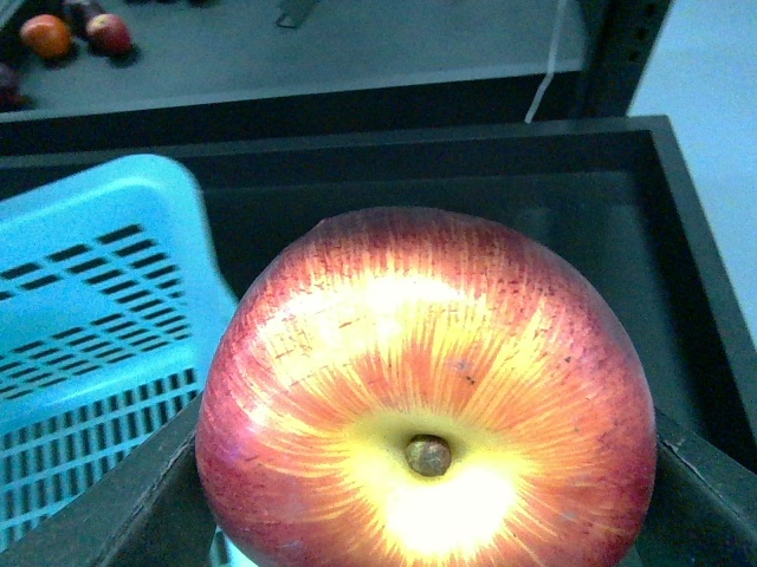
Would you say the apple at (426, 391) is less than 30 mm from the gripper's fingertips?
Nope
